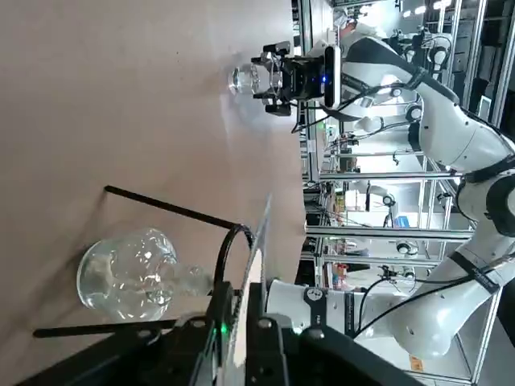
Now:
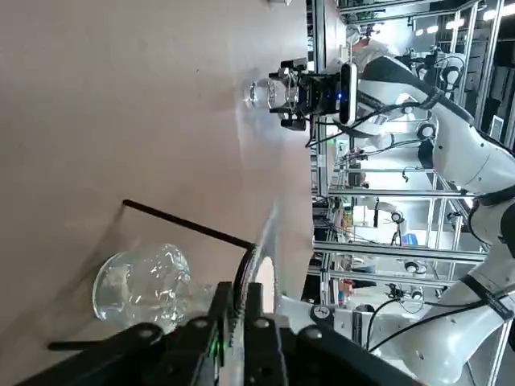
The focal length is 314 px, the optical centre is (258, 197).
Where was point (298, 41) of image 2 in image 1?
[283, 25]
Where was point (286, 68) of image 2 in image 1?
[269, 53]
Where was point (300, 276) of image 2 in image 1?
[293, 261]
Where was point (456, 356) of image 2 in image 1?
[445, 330]
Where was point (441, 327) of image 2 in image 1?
[430, 303]
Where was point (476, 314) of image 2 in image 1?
[464, 289]
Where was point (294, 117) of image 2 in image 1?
[279, 102]
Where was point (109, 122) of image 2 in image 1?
[85, 108]
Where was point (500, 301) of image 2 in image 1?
[487, 275]
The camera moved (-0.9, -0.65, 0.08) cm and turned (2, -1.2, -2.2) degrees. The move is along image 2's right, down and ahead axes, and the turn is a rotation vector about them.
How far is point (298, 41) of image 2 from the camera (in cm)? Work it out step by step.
Same point in image 1: (283, 25)
Lens distortion: small
With the camera's turn undone = (283, 25) rotated by (-2, 1.2, 2.2) degrees = (295, 40)
Disparity in x = 295 - 298 = -3 px, too small to triangulate
Depth ≈ 99.7 cm
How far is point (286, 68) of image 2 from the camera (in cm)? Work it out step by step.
Same point in image 1: (269, 53)
Lens distortion: small
With the camera's turn undone = (269, 53) rotated by (-2, 1.2, 2.2) degrees = (281, 67)
Disparity in x = 281 - 286 = -5 px, too small to triangulate
Depth ≈ 54.0 cm
